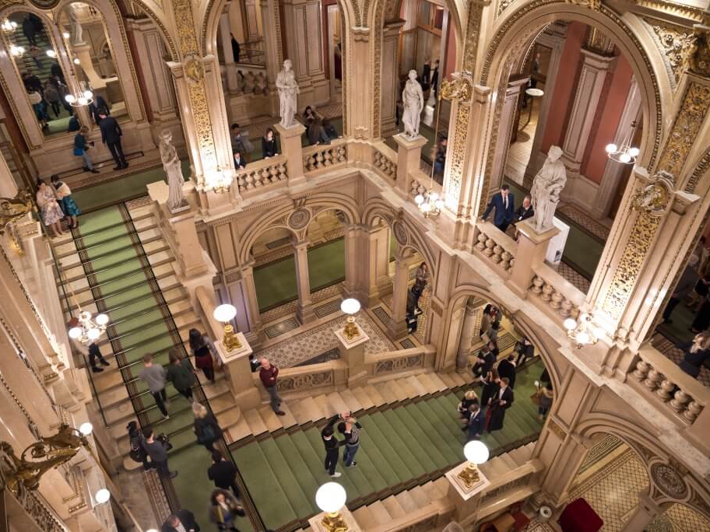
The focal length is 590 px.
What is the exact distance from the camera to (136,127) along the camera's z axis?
13217mm

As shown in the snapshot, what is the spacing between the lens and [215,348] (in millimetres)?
9683

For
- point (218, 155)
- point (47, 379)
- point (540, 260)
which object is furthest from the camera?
point (218, 155)

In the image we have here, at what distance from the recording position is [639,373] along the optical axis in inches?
301

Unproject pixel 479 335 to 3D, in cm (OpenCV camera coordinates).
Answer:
(278, 156, 1327)

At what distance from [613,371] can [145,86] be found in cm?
1081

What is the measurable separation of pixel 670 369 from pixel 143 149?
11.3 metres

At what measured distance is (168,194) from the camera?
10.4 metres

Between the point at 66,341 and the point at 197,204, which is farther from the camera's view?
the point at 197,204

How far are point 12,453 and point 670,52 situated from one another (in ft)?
22.4

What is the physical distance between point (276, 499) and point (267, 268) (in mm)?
7449

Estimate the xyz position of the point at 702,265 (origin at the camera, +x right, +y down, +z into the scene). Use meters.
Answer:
(6.20, -0.01, 10.58)

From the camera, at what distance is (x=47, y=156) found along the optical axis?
41.0ft

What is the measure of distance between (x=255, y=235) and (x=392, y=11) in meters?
5.36

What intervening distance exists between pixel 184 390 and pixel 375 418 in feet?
11.4

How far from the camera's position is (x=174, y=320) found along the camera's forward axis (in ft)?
34.4

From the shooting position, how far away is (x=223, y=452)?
9.15 meters

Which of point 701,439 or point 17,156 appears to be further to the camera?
point 17,156

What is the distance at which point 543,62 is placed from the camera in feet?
58.0

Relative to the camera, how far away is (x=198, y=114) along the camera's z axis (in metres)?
10.0

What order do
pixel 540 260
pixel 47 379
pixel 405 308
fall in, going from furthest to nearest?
pixel 405 308
pixel 540 260
pixel 47 379

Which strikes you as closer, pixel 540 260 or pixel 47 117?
pixel 540 260

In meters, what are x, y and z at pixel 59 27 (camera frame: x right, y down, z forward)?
(-5.83, -4.71, 11.72)
